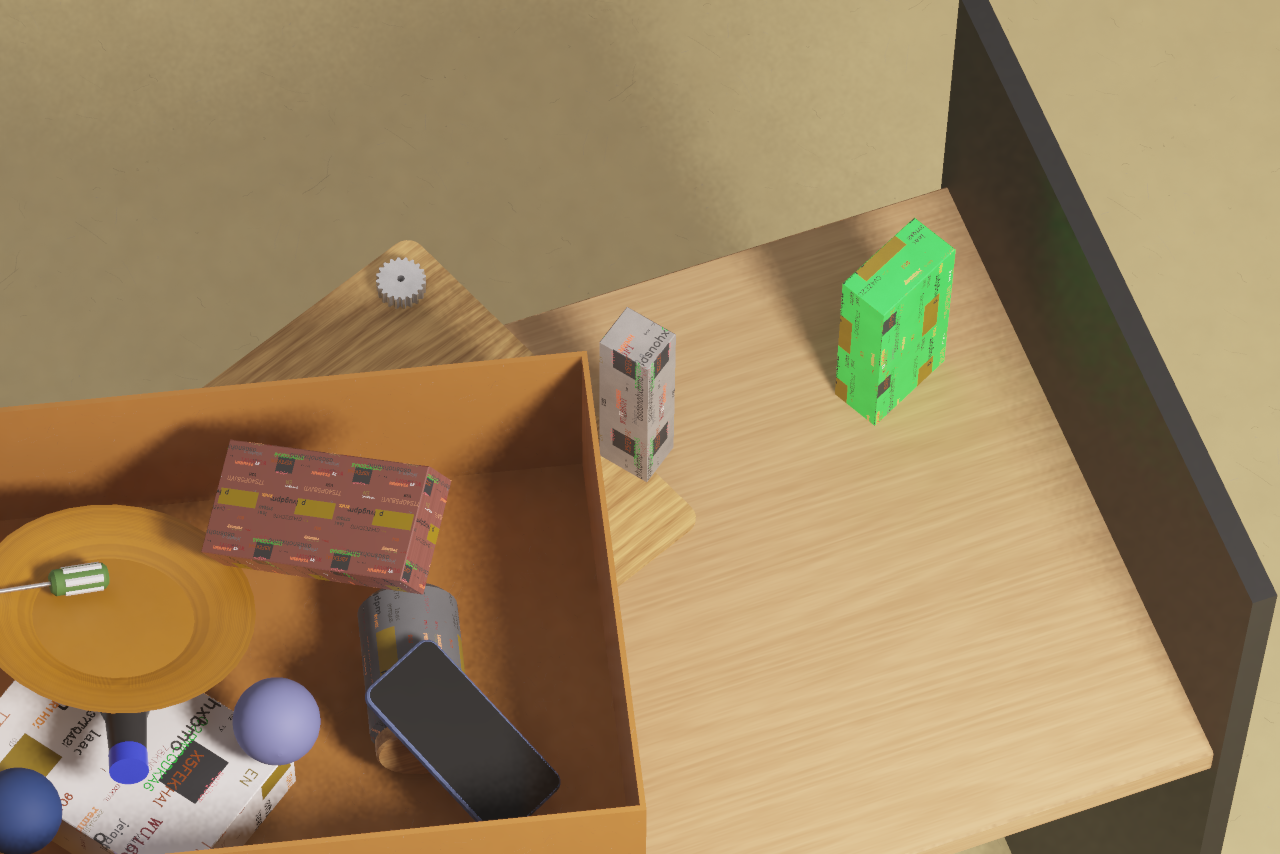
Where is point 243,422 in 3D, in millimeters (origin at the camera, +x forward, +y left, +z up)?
(4342, 310, 4)

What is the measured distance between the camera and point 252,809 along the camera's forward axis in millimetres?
4259

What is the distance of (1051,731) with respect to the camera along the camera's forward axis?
14.258 feet

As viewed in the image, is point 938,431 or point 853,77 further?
point 853,77

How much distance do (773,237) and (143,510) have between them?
1.27 meters

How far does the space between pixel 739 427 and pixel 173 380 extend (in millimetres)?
1032

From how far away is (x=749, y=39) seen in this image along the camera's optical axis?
5573mm

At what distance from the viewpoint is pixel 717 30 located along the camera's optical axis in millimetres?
5578

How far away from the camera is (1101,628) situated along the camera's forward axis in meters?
4.39

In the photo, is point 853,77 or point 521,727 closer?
point 521,727

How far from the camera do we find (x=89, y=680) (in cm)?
419.9

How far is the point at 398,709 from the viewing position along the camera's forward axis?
4241 millimetres

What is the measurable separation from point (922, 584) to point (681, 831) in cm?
29.1

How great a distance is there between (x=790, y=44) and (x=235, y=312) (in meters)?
0.63

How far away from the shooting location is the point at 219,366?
537.6 cm

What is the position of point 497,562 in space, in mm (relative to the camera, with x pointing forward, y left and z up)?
(4413, 113, -108)
